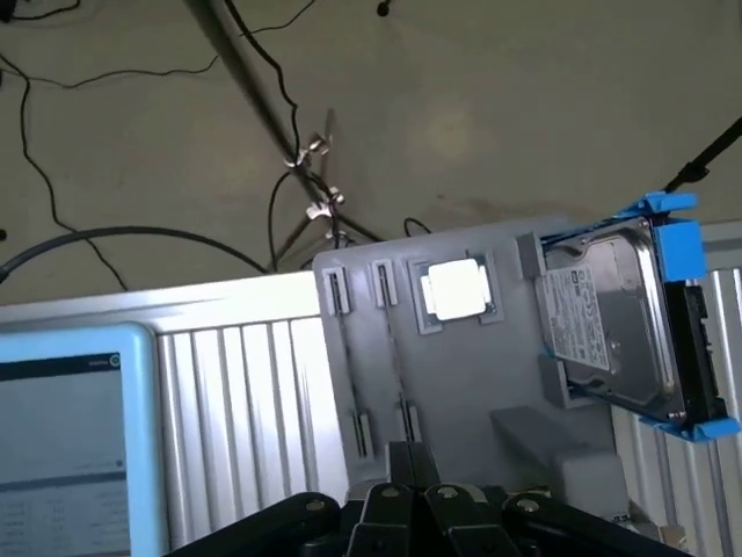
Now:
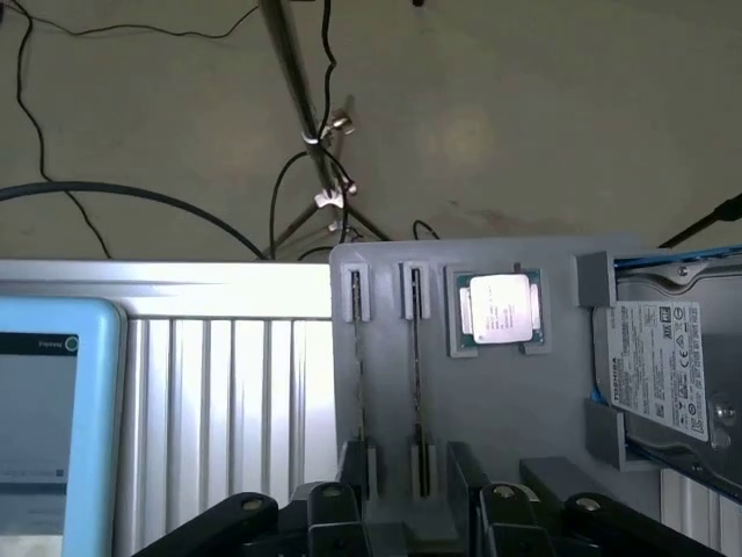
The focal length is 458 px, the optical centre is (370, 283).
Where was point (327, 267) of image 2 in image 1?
[312, 273]
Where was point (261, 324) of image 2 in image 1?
[264, 327]
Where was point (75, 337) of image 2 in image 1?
[117, 354]
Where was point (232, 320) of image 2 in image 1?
[240, 327]
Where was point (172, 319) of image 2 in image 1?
[191, 332]
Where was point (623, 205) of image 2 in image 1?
[603, 178]
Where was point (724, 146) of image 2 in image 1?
[694, 109]
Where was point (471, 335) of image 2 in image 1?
[434, 314]
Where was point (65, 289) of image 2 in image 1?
[102, 318]
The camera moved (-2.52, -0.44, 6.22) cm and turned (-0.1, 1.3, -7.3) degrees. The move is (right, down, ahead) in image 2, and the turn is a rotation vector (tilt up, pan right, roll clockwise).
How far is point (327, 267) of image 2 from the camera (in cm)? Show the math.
Same point in image 1: (312, 273)
Lens distortion: small
With the camera's turn undone = (312, 273) rotated by (0.1, -1.3, 7.3) degrees = (303, 264)
Shift in x = 303 - 327 = -24 px
Pixels from centre = 303 - 370 = -67 px
Depth = (focal length * move right - pixels from centre * move ahead) / shift = (458 * (-2.52) - (-67) * 6.22) / (-24) = (-1154.16 - (-416.74)) / (-24) = -737.42 / (-24) = 30.7 cm
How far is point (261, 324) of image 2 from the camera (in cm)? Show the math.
Same point in image 1: (264, 327)
Lens distortion: small
With the camera's turn undone = (264, 327) rotated by (0.1, -1.3, 7.3) degrees = (248, 312)
Shift in x = 248 - 261 = -13 px
Pixels from centre = 248 - 370 = -122 px
Depth = (focal length * move right - pixels from centre * move ahead) / shift = (458 * (-2.52) - (-122) * 6.22) / (-13) = (-1154.16 - (-758.84)) / (-13) = -395.32 / (-13) = 30.4 cm
